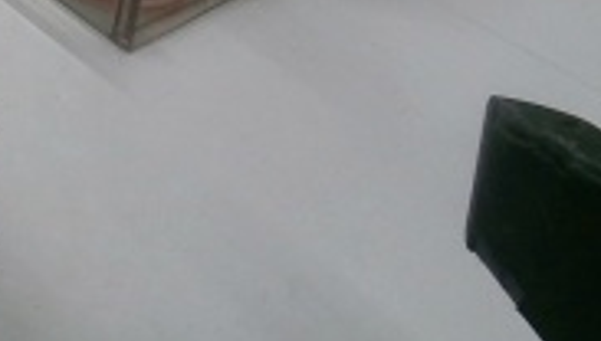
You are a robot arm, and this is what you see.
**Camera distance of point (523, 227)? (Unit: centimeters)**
9.8

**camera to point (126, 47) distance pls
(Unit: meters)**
0.205

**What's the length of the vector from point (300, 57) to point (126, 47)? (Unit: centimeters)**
5.9

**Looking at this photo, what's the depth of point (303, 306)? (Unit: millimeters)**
164

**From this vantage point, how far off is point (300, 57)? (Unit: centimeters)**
23.4

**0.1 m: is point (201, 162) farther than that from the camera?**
yep

